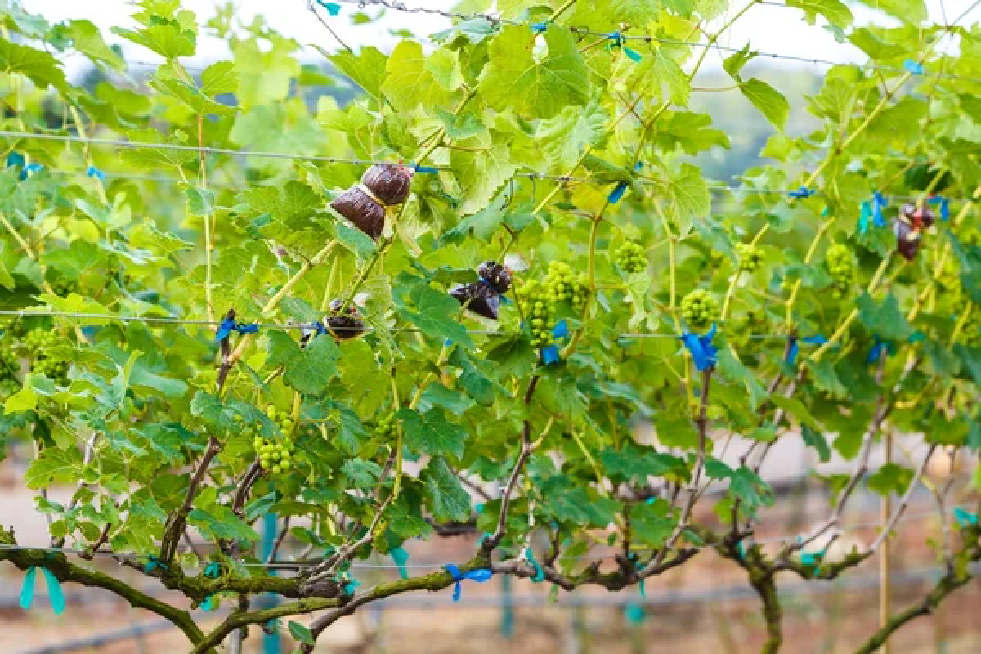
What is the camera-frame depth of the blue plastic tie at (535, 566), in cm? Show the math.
Opposite edges: (528, 547), (540, 582)
Actual span across the line of sight ≈ 3.7 cm
Apparent span = √((540 - 528)² + (582 - 547)²) = 37 px
Focal length ≈ 2520 px
Distance from the camera = focal length × actual span / apparent span = 2520 × 3.7 / 37 = 252.0 cm
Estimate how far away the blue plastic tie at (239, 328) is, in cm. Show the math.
Opposite edges: (215, 335), (258, 325)
Actual span across the line of sight ≈ 3.8 cm
Apparent span = √((258 - 215)² + (335 - 325)²) = 44 px
Distance from the camera = focal length × actual span / apparent span = 2520 × 3.8 / 44 = 217.6 cm
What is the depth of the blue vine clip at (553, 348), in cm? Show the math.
Opposite edges: (563, 320), (547, 365)
Actual span across the line of sight ≈ 4.5 cm
Apparent span = √((563 - 547)² + (365 - 320)²) = 48 px
Distance from the camera = focal length × actual span / apparent span = 2520 × 4.5 / 48 = 236.2 cm
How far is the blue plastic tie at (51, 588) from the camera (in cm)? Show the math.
Opposite edges: (28, 568), (62, 613)
Actual span across the line of sight ≈ 5.0 cm
Apparent span = √((62 - 28)² + (613 - 568)²) = 56 px
Distance from the camera = focal length × actual span / apparent span = 2520 × 5.0 / 56 = 225.0 cm
